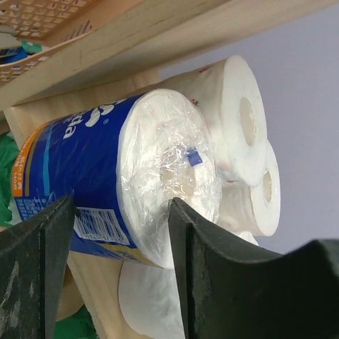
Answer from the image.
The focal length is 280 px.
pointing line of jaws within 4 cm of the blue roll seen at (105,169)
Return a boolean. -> True
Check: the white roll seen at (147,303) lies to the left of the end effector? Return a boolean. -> False
